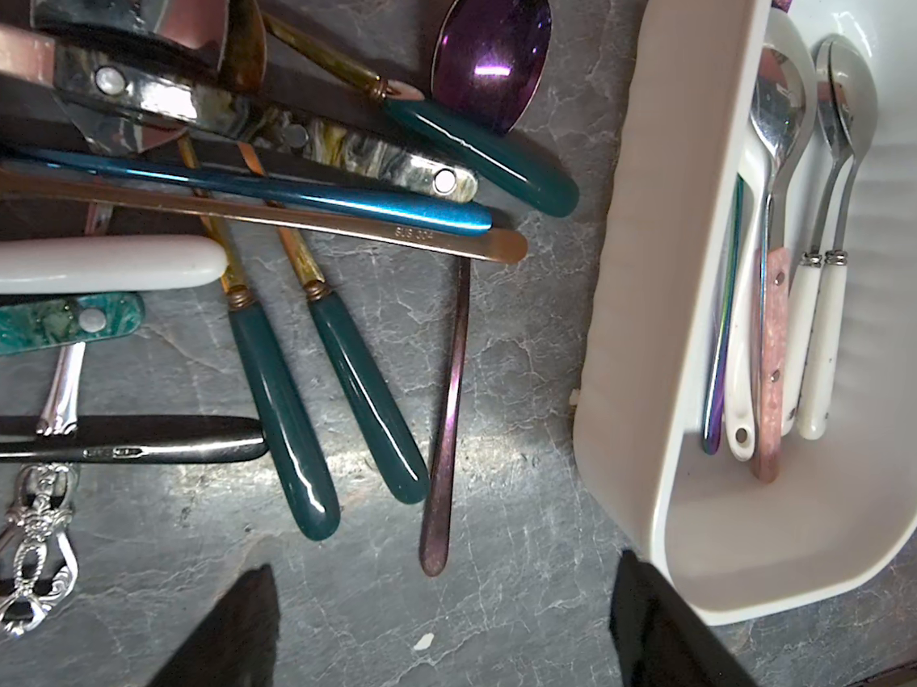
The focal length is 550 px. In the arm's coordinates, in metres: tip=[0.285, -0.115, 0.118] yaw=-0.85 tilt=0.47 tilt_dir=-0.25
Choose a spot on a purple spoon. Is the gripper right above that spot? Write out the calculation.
Purple spoon: at (489, 39)
Spot straight below the gripper: (339, 389)
Error right in the picture: about 0.046 m
Error up in the picture: about 0.103 m
Picture right, in the arm's axes = (cos(yaw), sin(yaw)) = (cos(-0.85), sin(-0.85)) = (0.660, -0.751)
Picture up, in the arm's axes = (-sin(yaw), cos(yaw)) = (0.751, 0.660)
Move = error right * picture right + error up * picture up = 0.046 * (0.660, -0.751) + 0.103 * (0.751, 0.660) = (0.108, 0.033) m
Target = tip + move = (0.285, -0.115) + (0.108, 0.033) = (0.393, -0.082) m
Distance to move = sqrt(0.108^2 + 0.033^2) = 0.113 m
Lined up (within 0.02 m)? 0.113 >= 0.02, so no
